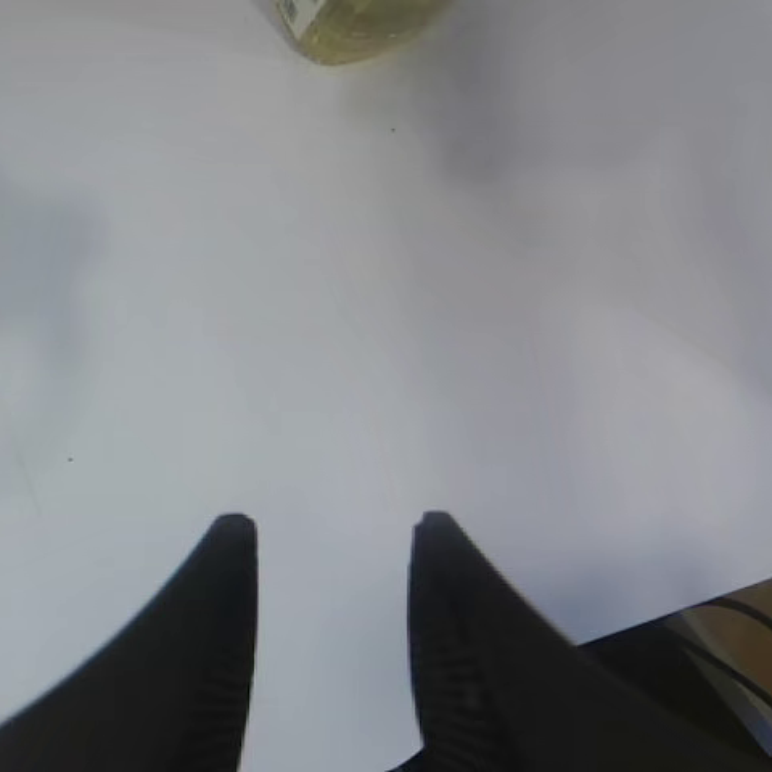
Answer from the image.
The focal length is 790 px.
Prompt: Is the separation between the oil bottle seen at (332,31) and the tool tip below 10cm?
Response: no

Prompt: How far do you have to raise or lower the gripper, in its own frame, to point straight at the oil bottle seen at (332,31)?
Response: 8.0cm up

